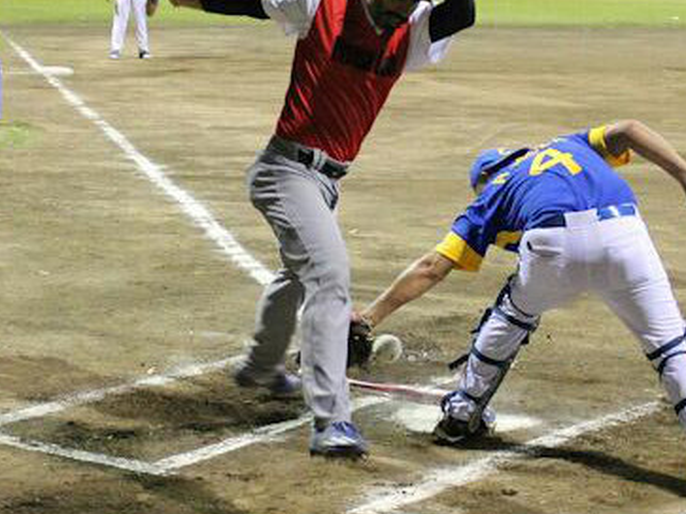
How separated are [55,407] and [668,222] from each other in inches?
288

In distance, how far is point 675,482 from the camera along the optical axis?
830 cm

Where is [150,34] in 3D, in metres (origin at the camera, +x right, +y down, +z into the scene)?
(-3.78, -4.36, 39.33)

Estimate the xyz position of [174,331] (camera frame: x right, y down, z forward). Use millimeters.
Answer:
(-958, 427, 11366)

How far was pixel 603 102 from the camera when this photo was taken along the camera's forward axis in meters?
25.4

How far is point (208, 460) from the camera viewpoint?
8654mm

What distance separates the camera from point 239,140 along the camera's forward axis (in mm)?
20830

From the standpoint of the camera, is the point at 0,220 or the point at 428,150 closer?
the point at 0,220

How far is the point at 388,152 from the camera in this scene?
20076mm

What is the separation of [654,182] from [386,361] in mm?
8142

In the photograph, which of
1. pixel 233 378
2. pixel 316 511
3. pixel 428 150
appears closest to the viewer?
pixel 316 511

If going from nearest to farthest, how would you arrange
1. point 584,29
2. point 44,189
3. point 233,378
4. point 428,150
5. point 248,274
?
point 233,378, point 248,274, point 44,189, point 428,150, point 584,29

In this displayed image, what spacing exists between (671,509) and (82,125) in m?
15.2

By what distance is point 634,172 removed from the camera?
18633mm

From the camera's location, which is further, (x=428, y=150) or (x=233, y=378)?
(x=428, y=150)

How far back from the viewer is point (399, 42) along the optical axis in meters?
8.88

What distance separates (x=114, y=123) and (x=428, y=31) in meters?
14.0

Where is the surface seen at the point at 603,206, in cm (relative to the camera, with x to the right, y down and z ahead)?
(110, -21, 835)

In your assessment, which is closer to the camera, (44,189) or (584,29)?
(44,189)

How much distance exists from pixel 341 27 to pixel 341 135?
0.51 m

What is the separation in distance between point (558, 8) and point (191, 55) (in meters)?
19.8

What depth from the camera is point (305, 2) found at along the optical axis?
878cm

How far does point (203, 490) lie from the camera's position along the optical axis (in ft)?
26.8
